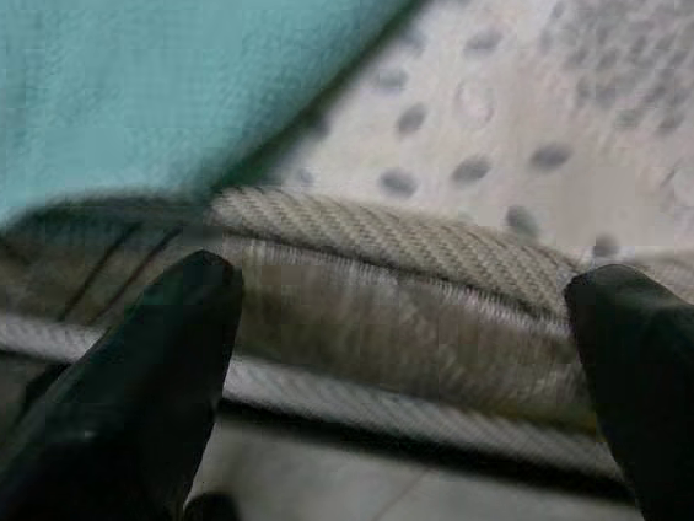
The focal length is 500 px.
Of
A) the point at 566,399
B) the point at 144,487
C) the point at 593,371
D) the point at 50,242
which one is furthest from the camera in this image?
the point at 50,242

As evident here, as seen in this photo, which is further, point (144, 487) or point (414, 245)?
point (414, 245)

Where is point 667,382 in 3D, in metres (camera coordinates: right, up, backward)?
(0.044, -0.017, -0.066)

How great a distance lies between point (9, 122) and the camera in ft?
0.42

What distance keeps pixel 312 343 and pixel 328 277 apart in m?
0.02

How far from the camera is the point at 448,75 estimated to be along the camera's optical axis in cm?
12.0

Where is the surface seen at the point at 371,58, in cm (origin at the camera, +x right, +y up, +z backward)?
(0.6, 5.0, -12.3)

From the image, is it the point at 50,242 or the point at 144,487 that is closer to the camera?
the point at 144,487

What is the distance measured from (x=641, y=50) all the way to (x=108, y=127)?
0.13 metres

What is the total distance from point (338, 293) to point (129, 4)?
0.307 ft

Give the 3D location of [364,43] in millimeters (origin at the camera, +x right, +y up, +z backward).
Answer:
(4, 51, -117)

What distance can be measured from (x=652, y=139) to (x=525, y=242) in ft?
0.12

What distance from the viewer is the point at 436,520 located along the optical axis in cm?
48.5

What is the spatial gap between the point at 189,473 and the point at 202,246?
56 millimetres

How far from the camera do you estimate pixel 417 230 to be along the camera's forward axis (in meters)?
0.11

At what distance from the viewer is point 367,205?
111 mm

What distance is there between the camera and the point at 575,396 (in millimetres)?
108

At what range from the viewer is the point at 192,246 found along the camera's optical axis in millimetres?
118

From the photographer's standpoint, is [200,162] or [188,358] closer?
[188,358]

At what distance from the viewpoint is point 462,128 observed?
0.376ft

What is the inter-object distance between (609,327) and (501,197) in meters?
0.04

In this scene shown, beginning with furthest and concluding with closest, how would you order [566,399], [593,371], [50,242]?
[50,242]
[566,399]
[593,371]

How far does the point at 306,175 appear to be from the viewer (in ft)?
0.38
